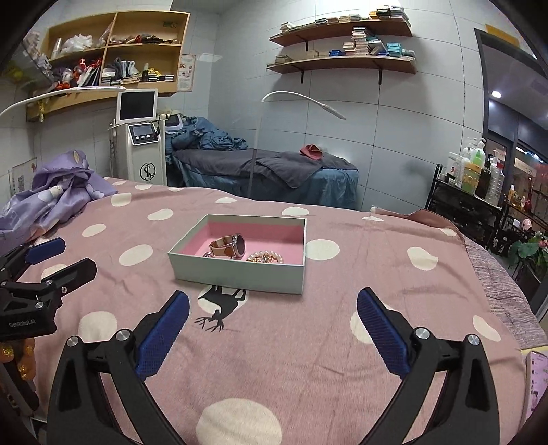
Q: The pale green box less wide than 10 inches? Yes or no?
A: Yes.
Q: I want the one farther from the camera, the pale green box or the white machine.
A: The white machine.
